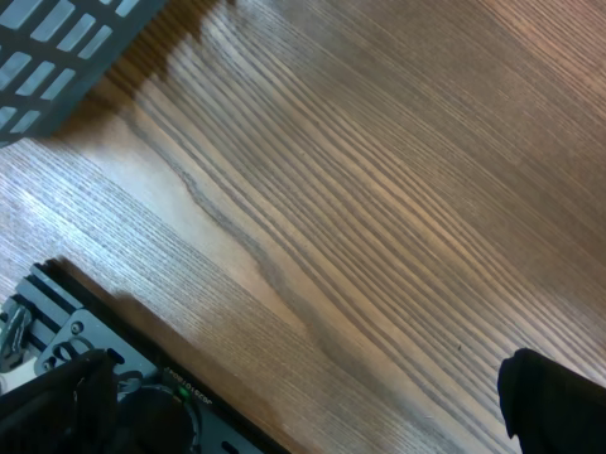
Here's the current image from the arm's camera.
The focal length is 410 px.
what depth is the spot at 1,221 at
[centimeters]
33.5 centimeters.

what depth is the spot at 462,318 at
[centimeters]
31.2 centimeters.

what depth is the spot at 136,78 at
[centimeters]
31.6 centimeters.

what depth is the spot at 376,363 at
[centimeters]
32.1 centimeters.

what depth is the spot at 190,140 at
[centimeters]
31.6 centimeters.

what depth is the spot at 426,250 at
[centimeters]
30.9 centimeters.

